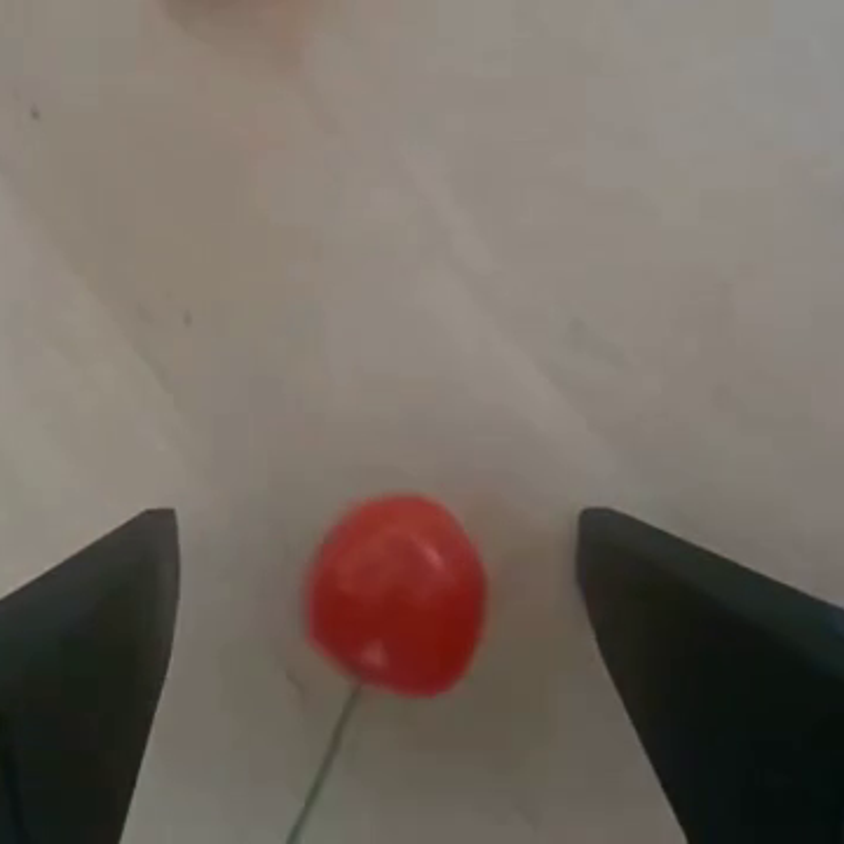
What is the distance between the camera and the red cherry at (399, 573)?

About 9.9 centimetres.

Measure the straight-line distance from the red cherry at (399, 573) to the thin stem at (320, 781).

About 3.8 centimetres.

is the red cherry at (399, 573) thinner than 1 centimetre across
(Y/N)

N.

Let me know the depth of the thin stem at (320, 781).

About 11.3 centimetres.

